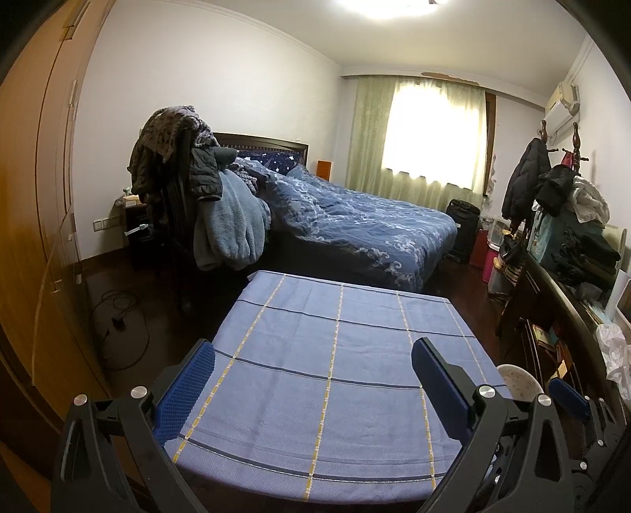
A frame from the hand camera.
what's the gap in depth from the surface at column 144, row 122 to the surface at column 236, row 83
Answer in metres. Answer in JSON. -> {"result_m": 0.49}
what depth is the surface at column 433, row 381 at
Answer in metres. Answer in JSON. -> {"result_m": 0.08}
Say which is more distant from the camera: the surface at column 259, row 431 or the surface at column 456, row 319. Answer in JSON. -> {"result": "surface at column 456, row 319"}
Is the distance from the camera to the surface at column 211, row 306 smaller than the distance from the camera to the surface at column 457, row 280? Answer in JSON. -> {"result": true}
